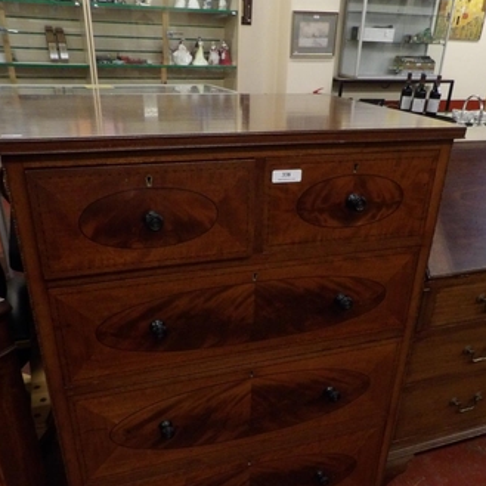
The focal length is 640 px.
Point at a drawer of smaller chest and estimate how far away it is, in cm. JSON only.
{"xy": [225, 315], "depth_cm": 126.4}
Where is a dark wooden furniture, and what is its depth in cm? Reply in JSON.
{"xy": [217, 305], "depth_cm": 124.6}
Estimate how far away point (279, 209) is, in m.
1.19
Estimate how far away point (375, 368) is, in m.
1.48
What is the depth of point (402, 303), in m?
1.41
